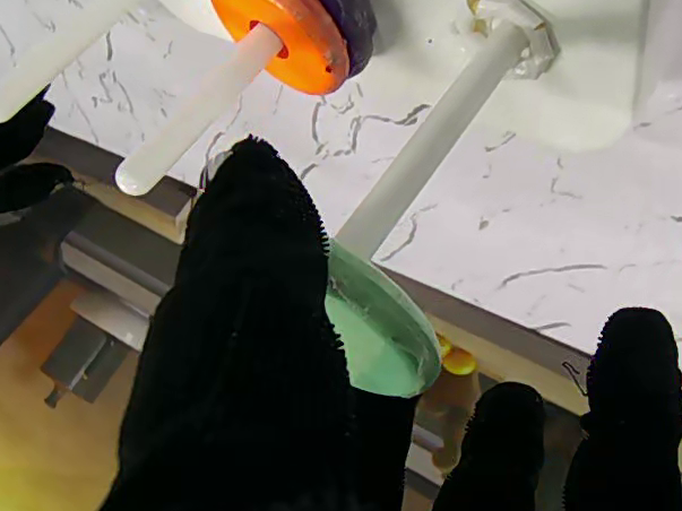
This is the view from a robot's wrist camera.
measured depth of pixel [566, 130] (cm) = 18.1
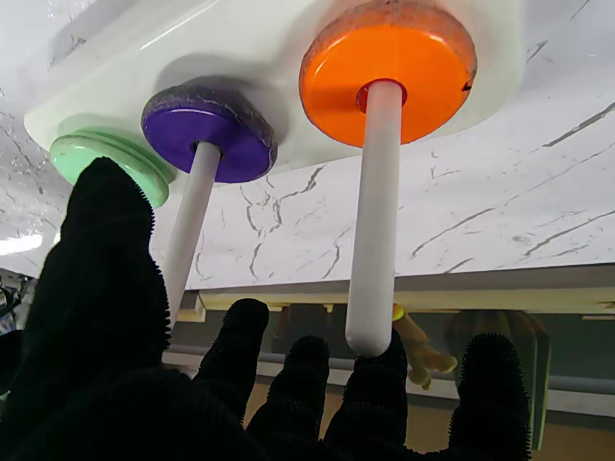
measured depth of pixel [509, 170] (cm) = 20.9
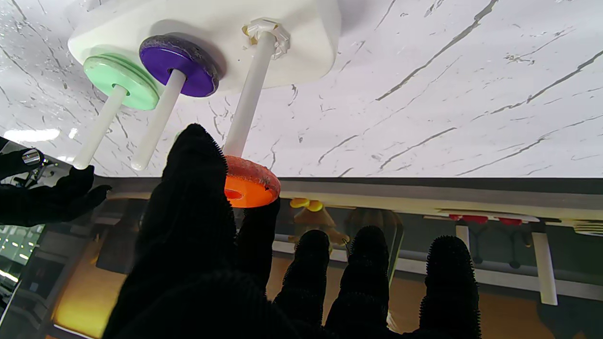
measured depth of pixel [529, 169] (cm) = 29.6
